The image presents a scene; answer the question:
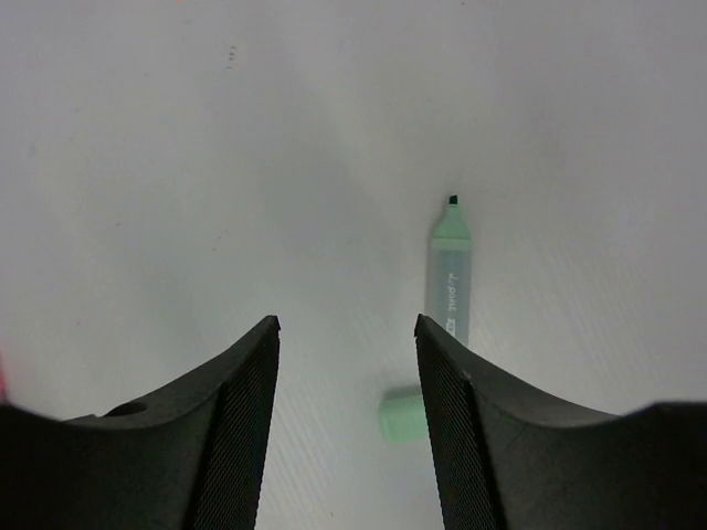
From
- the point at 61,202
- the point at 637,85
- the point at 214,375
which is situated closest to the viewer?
the point at 214,375

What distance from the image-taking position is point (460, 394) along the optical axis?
0.291 ft

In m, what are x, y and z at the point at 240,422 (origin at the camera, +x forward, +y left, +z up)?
(0.095, 0.025, -0.035)

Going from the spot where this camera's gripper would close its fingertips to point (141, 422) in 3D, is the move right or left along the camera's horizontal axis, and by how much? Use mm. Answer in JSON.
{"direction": "left", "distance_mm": 29}

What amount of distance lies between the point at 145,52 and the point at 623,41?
28.3 centimetres

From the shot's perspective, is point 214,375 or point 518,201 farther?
point 518,201

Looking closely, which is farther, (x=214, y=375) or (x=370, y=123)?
(x=370, y=123)

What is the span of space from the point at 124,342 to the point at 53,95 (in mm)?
160

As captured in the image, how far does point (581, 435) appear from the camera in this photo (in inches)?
1.74

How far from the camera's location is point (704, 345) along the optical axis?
0.250 meters

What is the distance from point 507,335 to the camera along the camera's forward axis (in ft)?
0.840

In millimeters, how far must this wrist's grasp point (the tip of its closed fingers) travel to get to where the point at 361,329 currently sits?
113

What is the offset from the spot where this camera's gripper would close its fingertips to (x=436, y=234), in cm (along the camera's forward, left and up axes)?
(10.1, -5.1, 3.9)

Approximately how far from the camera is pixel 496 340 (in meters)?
0.256

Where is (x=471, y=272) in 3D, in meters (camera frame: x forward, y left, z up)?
(0.254, -0.070, -0.004)

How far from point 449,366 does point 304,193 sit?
0.181 m

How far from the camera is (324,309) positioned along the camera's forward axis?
0.858 ft

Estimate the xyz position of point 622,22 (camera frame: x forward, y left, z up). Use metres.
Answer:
(0.245, -0.156, 0.140)

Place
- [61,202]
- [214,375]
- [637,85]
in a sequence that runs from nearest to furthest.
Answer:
[214,375], [637,85], [61,202]

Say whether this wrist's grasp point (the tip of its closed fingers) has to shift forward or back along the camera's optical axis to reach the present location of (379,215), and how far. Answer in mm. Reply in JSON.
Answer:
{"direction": "forward", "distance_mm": 108}

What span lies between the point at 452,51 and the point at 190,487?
258 millimetres

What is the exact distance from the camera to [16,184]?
270 millimetres

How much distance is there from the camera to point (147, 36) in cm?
26.1

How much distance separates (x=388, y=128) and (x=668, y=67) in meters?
0.164

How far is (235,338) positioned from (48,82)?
7.79 inches

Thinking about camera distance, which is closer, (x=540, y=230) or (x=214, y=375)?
(x=214, y=375)

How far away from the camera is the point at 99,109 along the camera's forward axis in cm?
26.5
